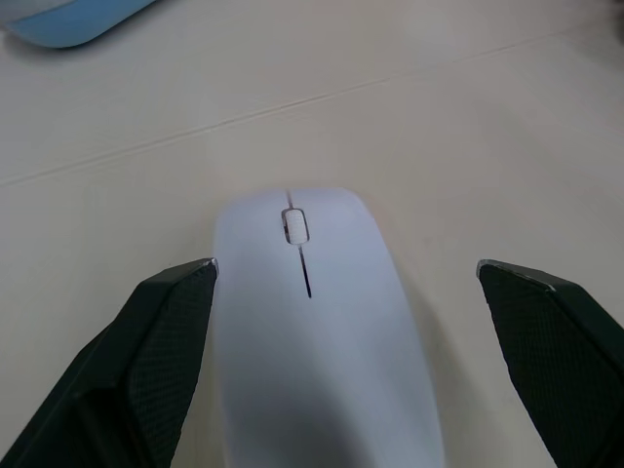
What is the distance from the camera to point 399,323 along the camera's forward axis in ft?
0.360

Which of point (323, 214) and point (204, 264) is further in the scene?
point (323, 214)

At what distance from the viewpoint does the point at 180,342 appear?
75 mm

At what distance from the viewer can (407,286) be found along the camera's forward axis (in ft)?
0.421

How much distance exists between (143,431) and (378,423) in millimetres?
54

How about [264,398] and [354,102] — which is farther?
[354,102]

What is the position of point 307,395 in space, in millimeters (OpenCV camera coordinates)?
(-1, 39, 92)

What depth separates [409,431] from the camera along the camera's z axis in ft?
0.303

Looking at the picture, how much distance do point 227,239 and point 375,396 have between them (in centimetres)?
6.5

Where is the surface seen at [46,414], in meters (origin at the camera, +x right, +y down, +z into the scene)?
(-0.039, 0.027, 0.056)

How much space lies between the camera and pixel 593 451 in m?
0.061

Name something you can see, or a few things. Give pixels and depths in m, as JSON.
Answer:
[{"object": "mouse", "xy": [318, 322], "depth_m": 0.103}]

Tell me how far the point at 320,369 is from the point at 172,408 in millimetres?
38

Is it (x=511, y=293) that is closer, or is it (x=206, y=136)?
(x=511, y=293)

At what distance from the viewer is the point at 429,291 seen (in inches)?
4.98

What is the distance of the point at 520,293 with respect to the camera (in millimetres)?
82

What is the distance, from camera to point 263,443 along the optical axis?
88 millimetres

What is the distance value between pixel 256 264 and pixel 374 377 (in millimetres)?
46
